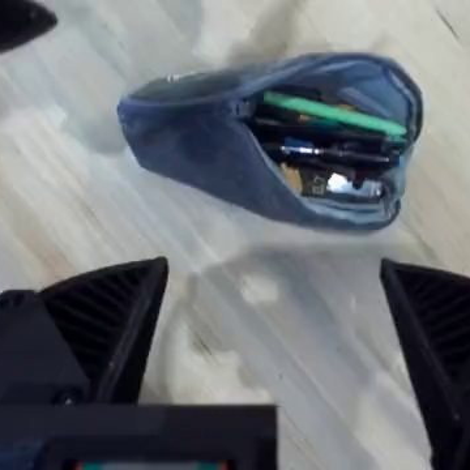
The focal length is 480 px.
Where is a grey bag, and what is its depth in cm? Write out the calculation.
Location: (192, 141)
Endpoints: (128, 141), (414, 141)
Apparent size = 414 - 128 = 286 px
True size: about 22.1 cm
Depth = focal length * true size / apparent size = 480 * 22.1 / 286 = 37.1 cm
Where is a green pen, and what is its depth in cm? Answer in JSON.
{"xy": [294, 103], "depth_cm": 36.4}
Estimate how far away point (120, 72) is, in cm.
41.0
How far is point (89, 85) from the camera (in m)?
0.410
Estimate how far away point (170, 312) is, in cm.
41.4
